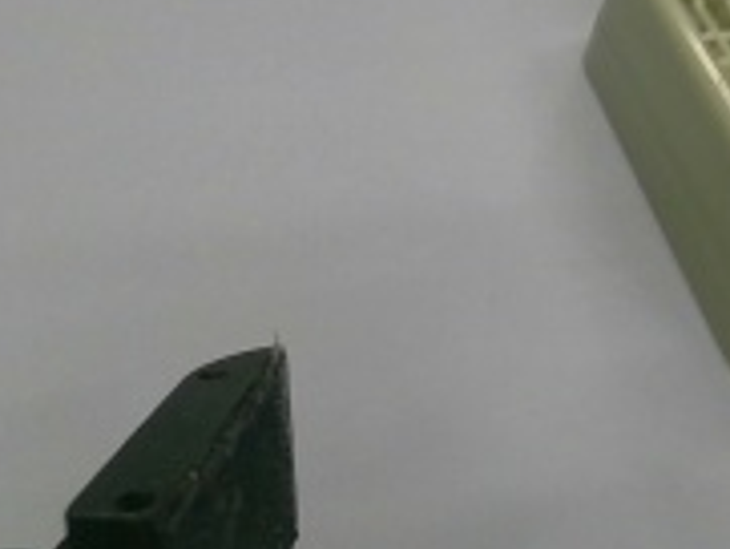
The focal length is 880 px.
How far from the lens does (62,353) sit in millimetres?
163

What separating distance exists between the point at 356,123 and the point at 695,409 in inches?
3.90

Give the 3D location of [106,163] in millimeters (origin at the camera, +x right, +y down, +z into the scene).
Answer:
(-53, -23, 194)

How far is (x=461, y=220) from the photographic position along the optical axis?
0.609 ft

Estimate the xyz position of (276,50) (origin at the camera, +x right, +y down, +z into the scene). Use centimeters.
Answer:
(-2.0, -5.3, 22.1)

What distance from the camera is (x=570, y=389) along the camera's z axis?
15.8cm

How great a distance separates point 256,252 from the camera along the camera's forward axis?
0.179 metres

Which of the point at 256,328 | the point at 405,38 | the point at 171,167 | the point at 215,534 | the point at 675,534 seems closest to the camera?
the point at 215,534

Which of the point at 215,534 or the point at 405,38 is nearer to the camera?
the point at 215,534

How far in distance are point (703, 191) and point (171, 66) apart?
0.125 metres

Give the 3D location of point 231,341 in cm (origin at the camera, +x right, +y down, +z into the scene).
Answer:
(-2.4, 1.3, 16.5)

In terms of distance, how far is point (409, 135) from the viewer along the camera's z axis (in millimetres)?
202

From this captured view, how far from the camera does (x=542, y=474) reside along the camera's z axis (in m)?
0.146

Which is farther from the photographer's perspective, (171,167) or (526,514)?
(171,167)

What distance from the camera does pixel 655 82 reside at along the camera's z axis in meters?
0.184

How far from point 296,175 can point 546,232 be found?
0.179ft

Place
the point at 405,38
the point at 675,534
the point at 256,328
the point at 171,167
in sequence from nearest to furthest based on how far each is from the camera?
the point at 675,534, the point at 256,328, the point at 171,167, the point at 405,38

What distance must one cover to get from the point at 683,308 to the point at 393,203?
0.210ft

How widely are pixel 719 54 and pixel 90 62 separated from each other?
0.479 feet

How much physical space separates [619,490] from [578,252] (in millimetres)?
55

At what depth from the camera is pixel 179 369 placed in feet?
0.526

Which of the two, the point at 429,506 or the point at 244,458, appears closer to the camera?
the point at 244,458

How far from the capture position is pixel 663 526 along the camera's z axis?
14.0 cm
